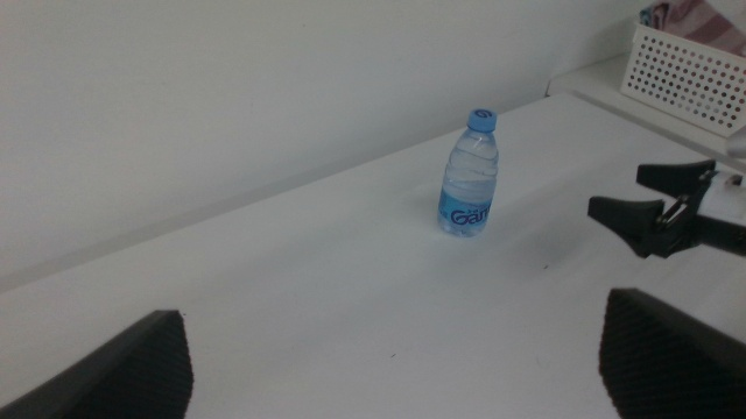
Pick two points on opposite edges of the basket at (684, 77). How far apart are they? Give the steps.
Physical size ≈ 12.9 cm
Edges: (678, 116), (701, 44)
Apparent size = √((701 − 678)² + (116 − 44)²) = 76 px
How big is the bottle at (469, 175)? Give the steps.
Physical size ≈ 15.6 cm
Edges: (458, 235), (483, 110)
Apparent size = √((483 − 458)² + (235 − 110)²) = 127 px
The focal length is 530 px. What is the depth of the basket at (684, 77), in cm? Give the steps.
Depth = focal length × physical size ÷ apparent size = 530 × 12.9 ÷ 76 = 90.0 cm
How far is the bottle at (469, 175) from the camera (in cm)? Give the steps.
Depth = focal length × physical size ÷ apparent size = 530 × 15.6 ÷ 127 = 65.1 cm
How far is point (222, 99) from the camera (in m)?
0.66
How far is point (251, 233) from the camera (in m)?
0.64
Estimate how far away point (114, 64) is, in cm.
55.9
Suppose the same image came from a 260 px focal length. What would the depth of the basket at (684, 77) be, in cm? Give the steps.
Depth = focal length × physical size ÷ apparent size = 260 × 12.9 ÷ 76 = 44.1 cm
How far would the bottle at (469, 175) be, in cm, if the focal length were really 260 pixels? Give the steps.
Depth = focal length × physical size ÷ apparent size = 260 × 15.6 ÷ 127 = 31.9 cm
